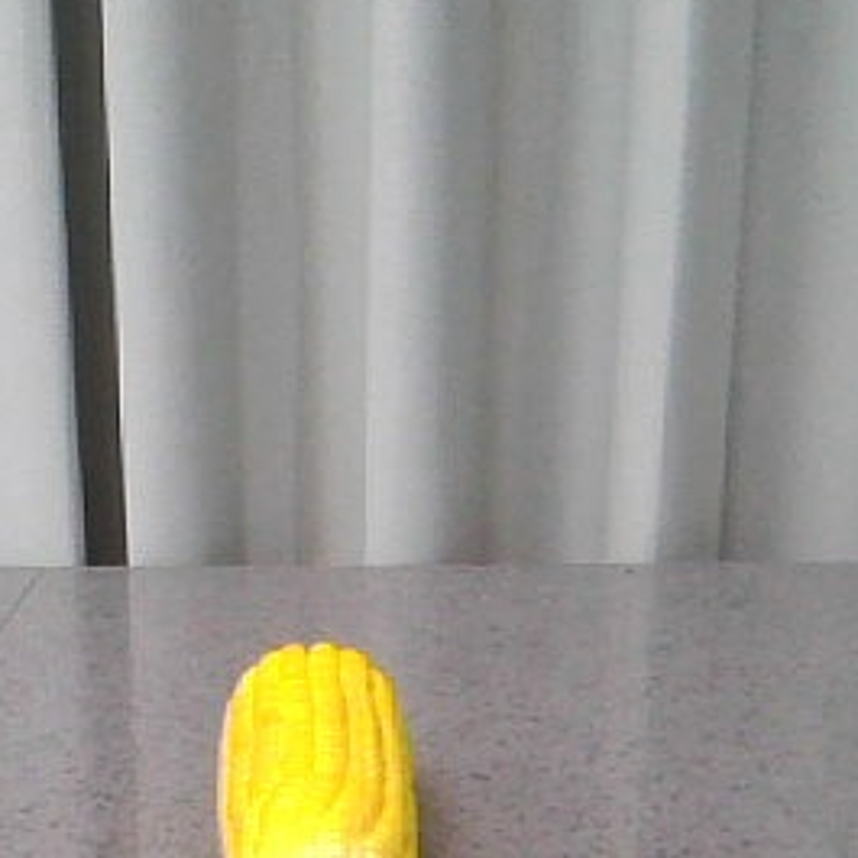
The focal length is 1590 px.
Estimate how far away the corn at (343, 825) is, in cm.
36.4
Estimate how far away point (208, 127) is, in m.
0.70
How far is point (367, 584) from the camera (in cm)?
72.4
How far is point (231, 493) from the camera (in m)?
0.76
